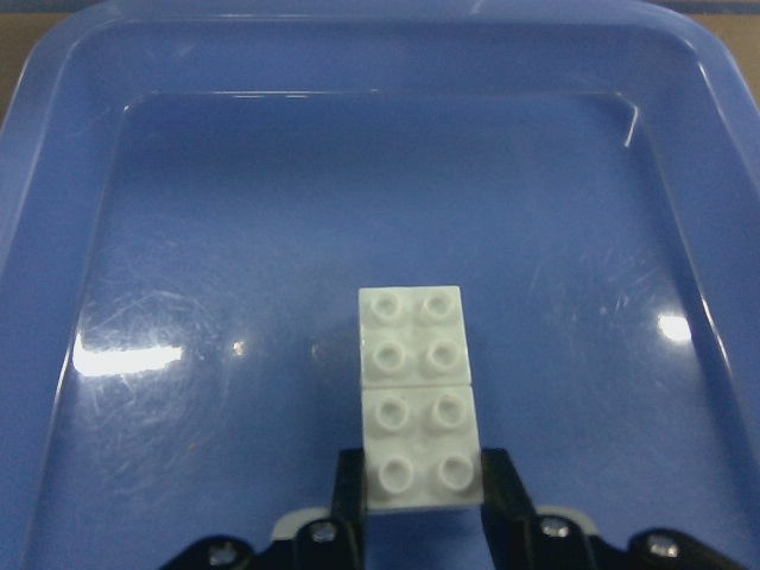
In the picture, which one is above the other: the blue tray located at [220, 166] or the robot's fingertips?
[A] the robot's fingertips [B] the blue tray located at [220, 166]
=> [B]
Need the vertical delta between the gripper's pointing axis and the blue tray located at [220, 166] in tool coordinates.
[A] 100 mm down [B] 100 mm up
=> [B]
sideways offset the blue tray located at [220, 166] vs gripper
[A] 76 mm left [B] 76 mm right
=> [A]
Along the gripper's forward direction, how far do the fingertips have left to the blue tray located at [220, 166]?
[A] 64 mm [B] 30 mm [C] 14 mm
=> [A]
